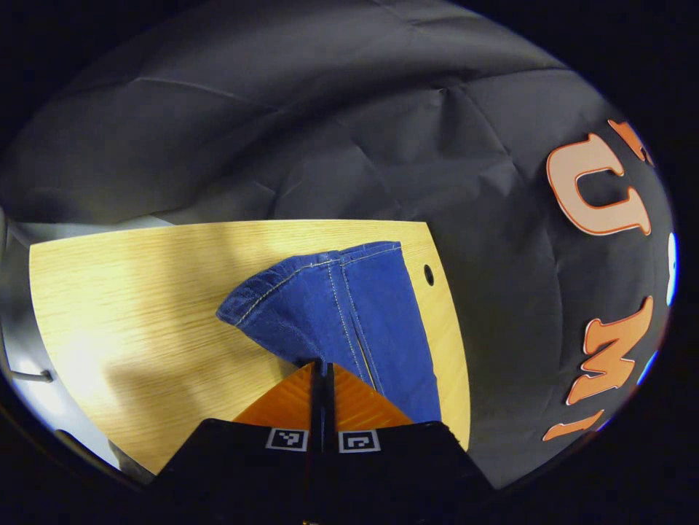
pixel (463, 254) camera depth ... 25.6 inches
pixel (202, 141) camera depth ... 16.8 inches
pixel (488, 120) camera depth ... 17.2 inches
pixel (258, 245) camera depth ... 9.0 inches
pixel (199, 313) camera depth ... 6.2 inches
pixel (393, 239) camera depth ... 18.8 inches
